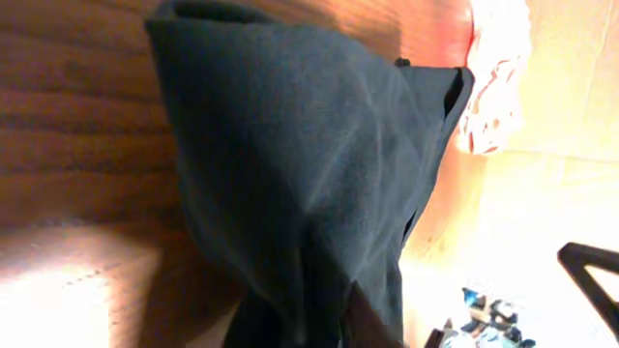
Question: From where the camera stands, is the spot at pixel 323,21 or the spot at pixel 249,112 closer?
Answer: The spot at pixel 249,112.

Question: Please tell me the depth of the spot at pixel 281,147 as seen from the camera.
Answer: 3.7 inches.

Question: Calculate the distance from the spot at pixel 48,251 to the spot at pixel 259,72.
Answer: 3.0 inches.

Question: Distance from the spot at pixel 249,112 to the spot at pixel 90,307?
Answer: 3.0 inches.

Question: What distance is the spot at pixel 48,251 from the camera at?
Answer: 3.3 inches.

